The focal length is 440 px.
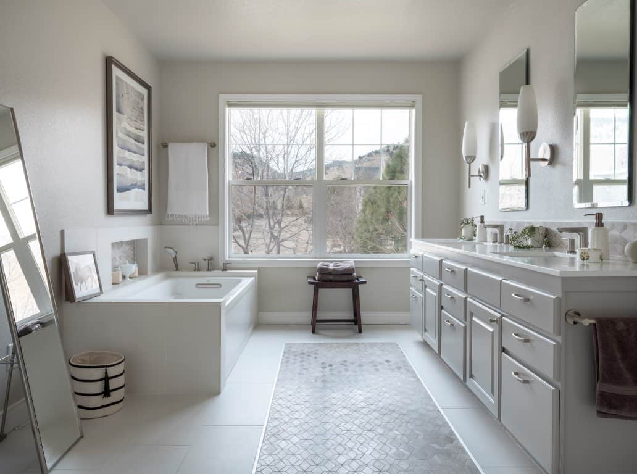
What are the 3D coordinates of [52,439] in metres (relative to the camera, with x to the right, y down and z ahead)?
(-1.15, 0.87, 1.91)

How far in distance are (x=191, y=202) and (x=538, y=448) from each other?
3.41 meters

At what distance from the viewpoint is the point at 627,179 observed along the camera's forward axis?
1.98 metres

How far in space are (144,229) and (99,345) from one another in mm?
1435

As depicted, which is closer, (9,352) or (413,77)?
(9,352)

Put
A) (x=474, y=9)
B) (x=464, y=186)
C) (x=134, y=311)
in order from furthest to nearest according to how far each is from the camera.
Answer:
(x=464, y=186) > (x=474, y=9) > (x=134, y=311)

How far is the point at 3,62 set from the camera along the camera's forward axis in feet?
6.88

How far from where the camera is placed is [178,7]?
3125 millimetres

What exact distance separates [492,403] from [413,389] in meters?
0.64

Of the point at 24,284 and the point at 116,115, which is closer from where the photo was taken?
the point at 24,284

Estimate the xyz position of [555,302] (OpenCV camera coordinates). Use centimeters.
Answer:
(85, 24, 159)

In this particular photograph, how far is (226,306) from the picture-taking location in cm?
281

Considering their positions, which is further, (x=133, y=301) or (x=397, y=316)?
(x=397, y=316)

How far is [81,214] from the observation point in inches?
111

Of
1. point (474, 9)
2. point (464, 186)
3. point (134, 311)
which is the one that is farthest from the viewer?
point (464, 186)

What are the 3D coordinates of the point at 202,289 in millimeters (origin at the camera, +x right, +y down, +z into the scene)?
(-1055, 473, 4004)

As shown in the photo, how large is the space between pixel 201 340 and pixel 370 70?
2982 mm

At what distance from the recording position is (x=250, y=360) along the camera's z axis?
10.5 ft

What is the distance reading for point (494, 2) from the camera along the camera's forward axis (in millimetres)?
3066

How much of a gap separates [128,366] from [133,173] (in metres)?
1.65

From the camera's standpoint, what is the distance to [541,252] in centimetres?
237

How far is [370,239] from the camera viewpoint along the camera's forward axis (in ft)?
14.3

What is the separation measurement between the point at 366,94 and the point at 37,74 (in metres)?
2.76
